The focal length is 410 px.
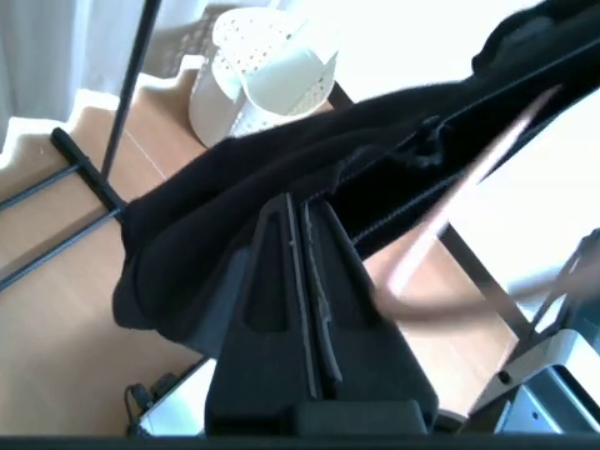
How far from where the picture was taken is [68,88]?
98.0 centimetres

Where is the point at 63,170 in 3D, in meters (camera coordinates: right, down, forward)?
(-0.649, -0.150, 1.060)

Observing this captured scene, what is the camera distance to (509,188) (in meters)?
1.495

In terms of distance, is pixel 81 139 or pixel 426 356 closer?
pixel 81 139

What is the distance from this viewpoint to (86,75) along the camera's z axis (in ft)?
3.439

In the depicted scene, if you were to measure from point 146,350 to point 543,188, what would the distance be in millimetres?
1349

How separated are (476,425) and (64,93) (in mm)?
1103

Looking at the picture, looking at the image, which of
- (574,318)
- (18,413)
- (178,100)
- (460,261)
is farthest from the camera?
(460,261)

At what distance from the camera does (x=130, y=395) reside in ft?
2.566

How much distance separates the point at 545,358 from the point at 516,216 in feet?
4.148

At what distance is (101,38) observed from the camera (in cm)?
95.4

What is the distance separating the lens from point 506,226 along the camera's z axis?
158.1cm

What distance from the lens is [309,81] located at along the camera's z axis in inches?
53.62

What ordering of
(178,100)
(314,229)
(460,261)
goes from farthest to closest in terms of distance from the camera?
(460,261) > (178,100) > (314,229)

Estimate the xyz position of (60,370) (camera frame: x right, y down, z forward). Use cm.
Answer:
(-55.7, 34.0, 89.7)

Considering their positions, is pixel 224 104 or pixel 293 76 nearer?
pixel 224 104

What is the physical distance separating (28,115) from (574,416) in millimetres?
1228

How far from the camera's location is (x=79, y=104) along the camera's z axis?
3.778ft

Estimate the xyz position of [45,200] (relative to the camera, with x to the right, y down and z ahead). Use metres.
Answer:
(-0.673, -0.065, 1.018)

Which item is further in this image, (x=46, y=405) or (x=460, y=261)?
(x=460, y=261)

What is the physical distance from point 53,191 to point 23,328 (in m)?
0.361

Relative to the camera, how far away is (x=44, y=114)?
1021 mm

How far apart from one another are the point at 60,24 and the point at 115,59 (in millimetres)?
280
